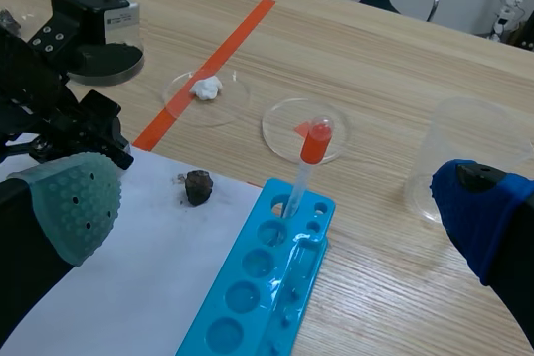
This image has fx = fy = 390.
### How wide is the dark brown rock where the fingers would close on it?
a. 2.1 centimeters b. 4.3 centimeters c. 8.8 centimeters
a. 2.1 centimeters

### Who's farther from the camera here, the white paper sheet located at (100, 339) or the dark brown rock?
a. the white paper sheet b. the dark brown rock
b. the dark brown rock

